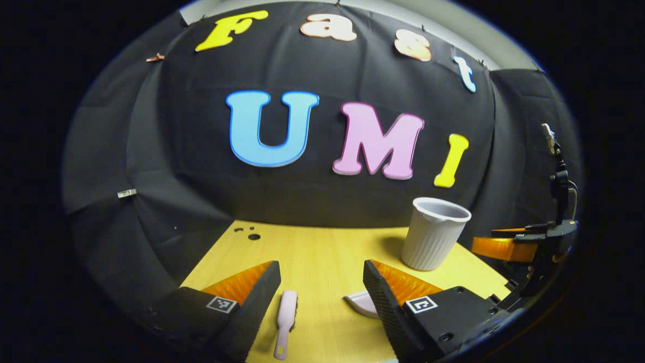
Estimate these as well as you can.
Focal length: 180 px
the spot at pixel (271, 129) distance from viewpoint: 54.6 centimetres.
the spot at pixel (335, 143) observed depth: 58.7 centimetres.
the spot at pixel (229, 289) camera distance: 8.8 centimetres.
